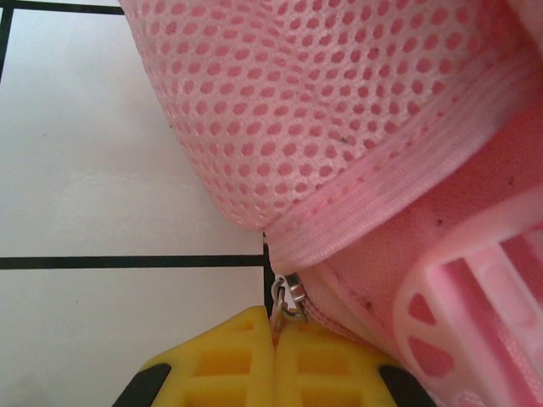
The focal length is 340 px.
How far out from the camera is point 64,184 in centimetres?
11.5

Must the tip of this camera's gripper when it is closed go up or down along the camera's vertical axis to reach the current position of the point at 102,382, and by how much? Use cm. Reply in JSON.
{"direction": "down", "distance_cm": 2.1}

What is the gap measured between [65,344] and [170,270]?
3.9 centimetres

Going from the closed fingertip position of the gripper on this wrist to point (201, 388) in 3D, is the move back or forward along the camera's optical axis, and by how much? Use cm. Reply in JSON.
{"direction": "back", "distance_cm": 3.5}

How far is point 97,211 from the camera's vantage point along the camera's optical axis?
114 millimetres

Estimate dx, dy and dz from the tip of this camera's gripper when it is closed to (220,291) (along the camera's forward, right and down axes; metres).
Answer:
(0.019, -0.018, -0.005)

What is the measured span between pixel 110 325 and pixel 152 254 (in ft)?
0.083

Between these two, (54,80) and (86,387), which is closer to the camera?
(86,387)

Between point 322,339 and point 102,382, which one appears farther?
point 102,382

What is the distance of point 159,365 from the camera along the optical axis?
0.064m

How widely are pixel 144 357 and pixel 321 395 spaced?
0.069 m

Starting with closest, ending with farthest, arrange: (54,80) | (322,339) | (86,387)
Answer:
(322,339), (86,387), (54,80)

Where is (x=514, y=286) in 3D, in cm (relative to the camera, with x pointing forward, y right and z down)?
(6.3, 4.7, 1.5)

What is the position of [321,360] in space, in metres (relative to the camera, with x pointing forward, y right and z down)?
(0.072, 0.011, 0.033)

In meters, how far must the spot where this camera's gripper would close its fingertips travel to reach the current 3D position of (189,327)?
0.032

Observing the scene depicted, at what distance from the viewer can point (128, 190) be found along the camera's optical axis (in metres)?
0.117

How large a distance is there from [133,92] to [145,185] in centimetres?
3.7

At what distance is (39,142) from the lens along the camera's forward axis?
0.387ft

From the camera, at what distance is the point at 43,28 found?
5.04 inches

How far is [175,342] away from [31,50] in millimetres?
120

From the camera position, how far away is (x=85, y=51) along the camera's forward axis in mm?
127

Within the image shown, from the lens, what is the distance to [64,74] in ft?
0.409

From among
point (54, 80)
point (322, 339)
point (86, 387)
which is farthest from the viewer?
point (54, 80)

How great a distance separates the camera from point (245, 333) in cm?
7.8

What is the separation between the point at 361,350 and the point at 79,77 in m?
0.132

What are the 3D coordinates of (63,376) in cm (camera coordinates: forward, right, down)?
(10.2, -6.4, 5.3)

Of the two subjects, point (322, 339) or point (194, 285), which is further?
point (194, 285)
